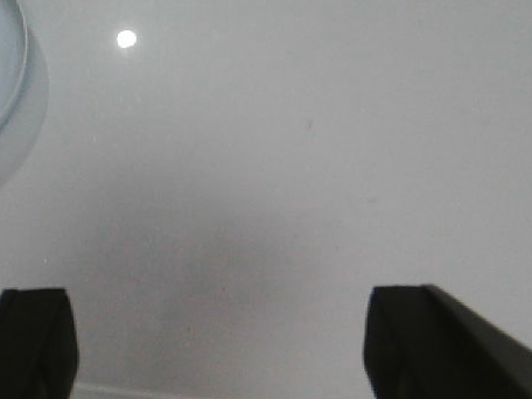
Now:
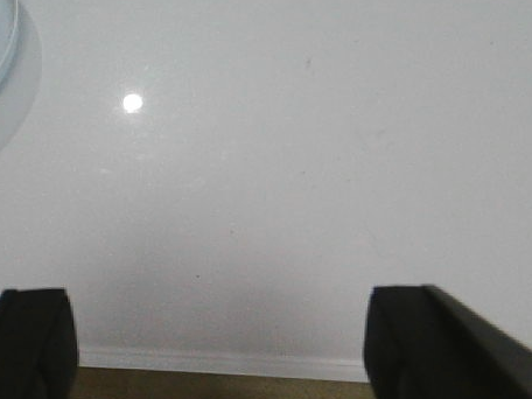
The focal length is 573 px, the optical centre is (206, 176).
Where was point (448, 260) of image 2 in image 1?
hidden
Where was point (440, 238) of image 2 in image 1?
hidden
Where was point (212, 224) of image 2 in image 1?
[202, 276]
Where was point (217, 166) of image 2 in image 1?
[209, 219]
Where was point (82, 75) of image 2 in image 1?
[85, 114]
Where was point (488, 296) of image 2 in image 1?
hidden
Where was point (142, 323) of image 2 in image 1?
[132, 367]
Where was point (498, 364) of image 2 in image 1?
on the gripper
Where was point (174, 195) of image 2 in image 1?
[167, 245]
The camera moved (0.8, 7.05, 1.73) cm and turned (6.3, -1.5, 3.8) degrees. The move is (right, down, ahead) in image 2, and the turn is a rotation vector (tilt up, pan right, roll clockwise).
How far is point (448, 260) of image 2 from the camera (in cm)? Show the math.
Same point in image 1: hidden, so can't triangulate
Estimated depth ≈ 29.8 cm
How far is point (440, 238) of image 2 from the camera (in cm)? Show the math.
Same point in image 1: hidden, so can't triangulate
Estimated depth ≈ 30.3 cm
